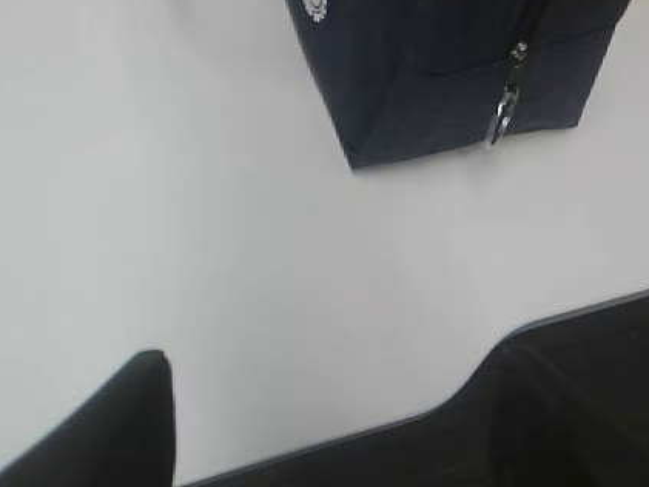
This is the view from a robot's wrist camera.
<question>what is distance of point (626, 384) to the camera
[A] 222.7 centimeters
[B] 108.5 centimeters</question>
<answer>[B]</answer>
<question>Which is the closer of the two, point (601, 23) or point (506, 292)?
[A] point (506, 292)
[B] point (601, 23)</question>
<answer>[B]</answer>
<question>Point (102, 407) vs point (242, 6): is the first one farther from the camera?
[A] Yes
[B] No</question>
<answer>[B]</answer>
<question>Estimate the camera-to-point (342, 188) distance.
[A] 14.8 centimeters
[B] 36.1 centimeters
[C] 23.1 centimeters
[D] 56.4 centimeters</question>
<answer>[B]</answer>
